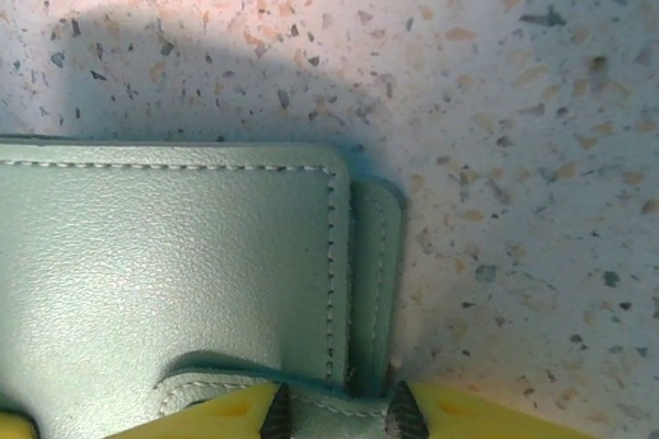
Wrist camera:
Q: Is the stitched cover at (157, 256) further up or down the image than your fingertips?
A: In the image, the stitched cover at (157, 256) appears further up.
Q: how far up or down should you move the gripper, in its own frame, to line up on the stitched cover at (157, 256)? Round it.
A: It's 3cm up.
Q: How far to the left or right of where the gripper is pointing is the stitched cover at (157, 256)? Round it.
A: Estimate: 3cm left.
